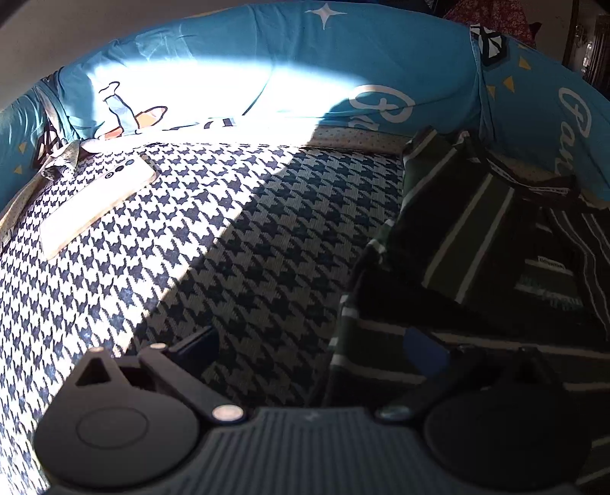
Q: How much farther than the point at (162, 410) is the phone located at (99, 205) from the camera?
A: 19.1 centimetres
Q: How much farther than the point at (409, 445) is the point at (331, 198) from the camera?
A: 20.3 centimetres
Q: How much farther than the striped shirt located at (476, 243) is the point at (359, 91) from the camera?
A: 8.0 centimetres
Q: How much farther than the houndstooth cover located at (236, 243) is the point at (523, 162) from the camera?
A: 6.3 centimetres
